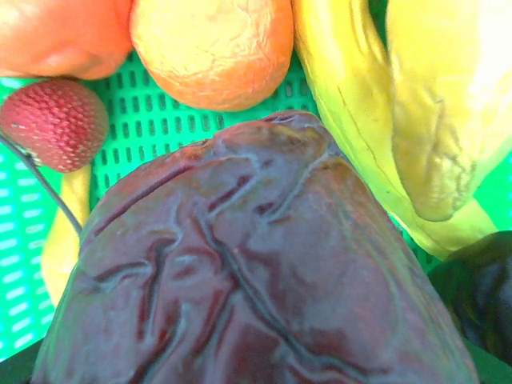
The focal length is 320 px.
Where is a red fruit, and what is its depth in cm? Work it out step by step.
Pixel: (54, 118)
Opposite edges: (28, 153), (85, 87)
Apparent size = sqrt((85 - 28)^2 + (153 - 87)^2) = 87 px
Physical size: about 3.5 cm
Depth = focal length * physical size / apparent size = 320 * 3.5 / 87 = 12.9 cm
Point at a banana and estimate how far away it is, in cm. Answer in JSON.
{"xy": [340, 50], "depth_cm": 10.8}
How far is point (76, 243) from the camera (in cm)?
14.0
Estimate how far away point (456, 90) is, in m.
0.063
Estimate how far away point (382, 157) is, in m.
0.115
